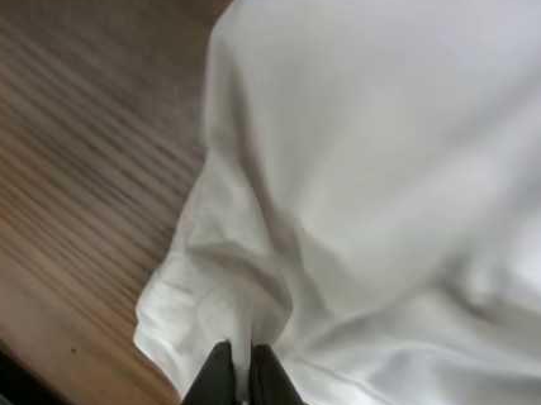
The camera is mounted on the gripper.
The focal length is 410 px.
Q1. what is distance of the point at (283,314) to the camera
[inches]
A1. 4.6 in, roughly.

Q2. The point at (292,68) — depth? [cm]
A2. Looks like 9.3 cm.

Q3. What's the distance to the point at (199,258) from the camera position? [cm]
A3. Roughly 12.2 cm from the viewpoint.

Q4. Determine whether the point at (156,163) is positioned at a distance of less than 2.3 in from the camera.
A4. no

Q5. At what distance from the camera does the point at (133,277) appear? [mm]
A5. Somewhere near 159 mm.

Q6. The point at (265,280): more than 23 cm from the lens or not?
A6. no

